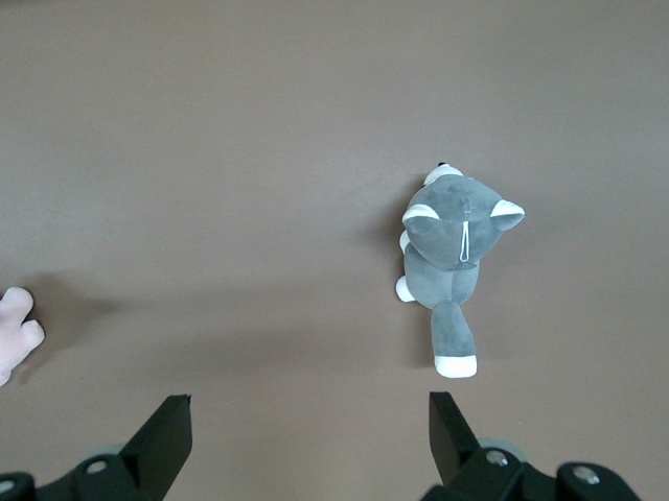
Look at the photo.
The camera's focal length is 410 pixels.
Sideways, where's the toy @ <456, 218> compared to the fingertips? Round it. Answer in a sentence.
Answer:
Laterally, the toy @ <456, 218> lies away from the gripper tips by 6 inches right.
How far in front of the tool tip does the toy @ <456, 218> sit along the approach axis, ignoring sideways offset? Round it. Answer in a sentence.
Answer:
Moving straight along its axis, the tool tip reaches the level of the toy @ <456, 218> after 12 inches.
